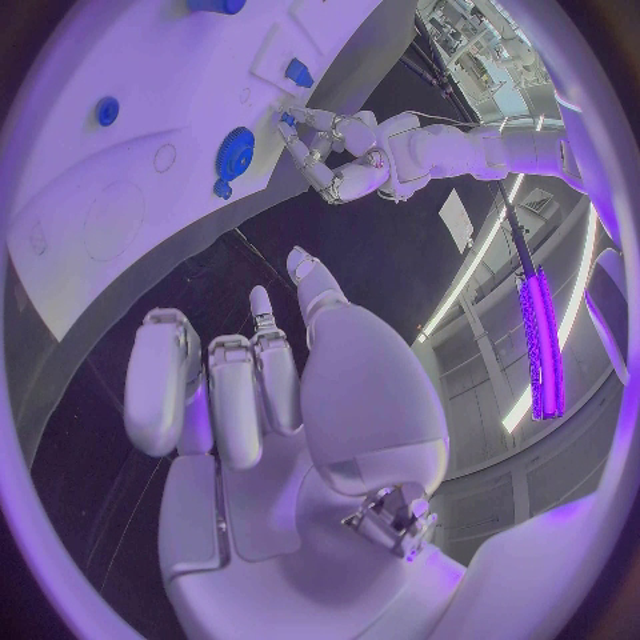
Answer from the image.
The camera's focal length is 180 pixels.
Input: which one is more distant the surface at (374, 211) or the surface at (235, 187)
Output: surface at (374, 211)
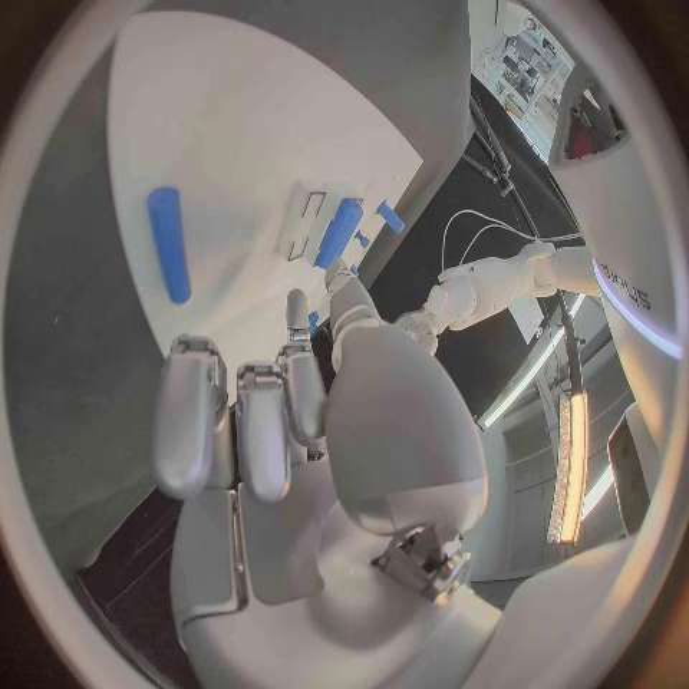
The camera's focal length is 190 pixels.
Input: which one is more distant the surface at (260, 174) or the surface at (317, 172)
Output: surface at (317, 172)
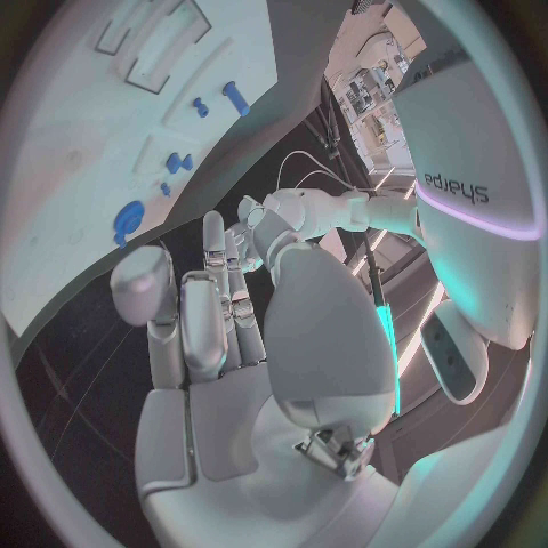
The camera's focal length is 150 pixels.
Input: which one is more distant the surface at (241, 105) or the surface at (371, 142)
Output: surface at (371, 142)
